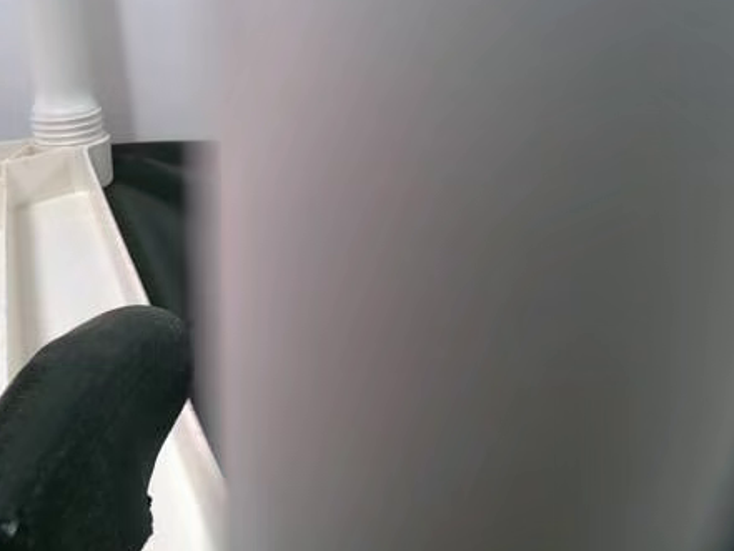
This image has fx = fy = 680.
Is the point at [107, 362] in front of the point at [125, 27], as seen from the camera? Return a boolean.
True
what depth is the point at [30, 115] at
The z-distance from the camera to the point at [30, 115] is 0.483 metres.
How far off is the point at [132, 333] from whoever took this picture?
The point at [132, 333] appears at a camera distance of 0.080 metres.
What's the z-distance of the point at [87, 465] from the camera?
The camera depth at the point at [87, 465] is 0.065 metres.
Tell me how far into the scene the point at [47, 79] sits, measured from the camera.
The camera sees the point at [47, 79] at a depth of 0.473 metres.
